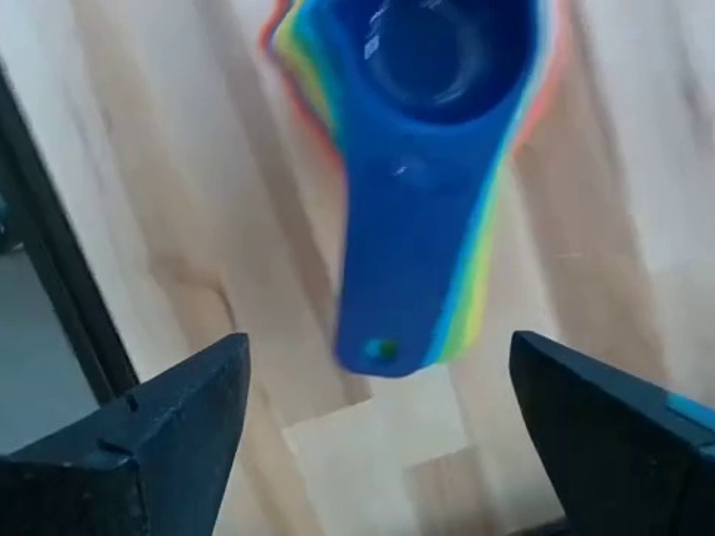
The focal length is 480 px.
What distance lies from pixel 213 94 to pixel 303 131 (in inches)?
1.54

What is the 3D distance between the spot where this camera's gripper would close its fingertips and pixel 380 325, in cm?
4.0

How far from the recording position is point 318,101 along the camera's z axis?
0.135m

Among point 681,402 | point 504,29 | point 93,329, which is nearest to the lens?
point 681,402

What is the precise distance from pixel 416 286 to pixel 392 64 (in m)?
0.062

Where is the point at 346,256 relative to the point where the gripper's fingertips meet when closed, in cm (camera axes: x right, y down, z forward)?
(-1.0, -2.2, 3.0)

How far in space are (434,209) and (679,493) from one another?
8.9cm

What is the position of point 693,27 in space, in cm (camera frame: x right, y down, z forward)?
(13.9, -9.9, 20.3)

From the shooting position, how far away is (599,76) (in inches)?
8.01

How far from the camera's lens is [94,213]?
0.650 ft

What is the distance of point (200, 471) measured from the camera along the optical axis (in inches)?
3.01

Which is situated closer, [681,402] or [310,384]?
[681,402]

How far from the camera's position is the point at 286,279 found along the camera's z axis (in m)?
0.208

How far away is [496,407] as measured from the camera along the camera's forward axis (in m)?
0.224

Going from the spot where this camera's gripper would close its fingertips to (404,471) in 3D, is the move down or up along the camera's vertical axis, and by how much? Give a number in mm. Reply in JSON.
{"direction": "down", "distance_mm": 77}

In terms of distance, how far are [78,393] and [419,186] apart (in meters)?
1.097

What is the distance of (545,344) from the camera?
0.099 m

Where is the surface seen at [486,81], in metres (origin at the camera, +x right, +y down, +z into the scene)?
(0.035, -0.051, 0.133)

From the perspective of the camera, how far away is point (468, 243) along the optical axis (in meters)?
0.141

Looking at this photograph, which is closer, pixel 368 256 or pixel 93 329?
pixel 368 256

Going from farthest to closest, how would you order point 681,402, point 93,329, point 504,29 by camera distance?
point 93,329 > point 504,29 > point 681,402

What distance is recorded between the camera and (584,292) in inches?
8.59

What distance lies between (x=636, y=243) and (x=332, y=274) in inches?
5.30

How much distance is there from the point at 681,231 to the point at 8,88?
0.291 m

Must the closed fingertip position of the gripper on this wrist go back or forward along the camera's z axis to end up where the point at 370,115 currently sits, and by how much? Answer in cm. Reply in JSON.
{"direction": "forward", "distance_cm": 1.9}

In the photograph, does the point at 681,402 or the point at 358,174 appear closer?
the point at 681,402

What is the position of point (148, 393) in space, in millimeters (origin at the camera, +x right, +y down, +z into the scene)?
(-32, 19, 73)
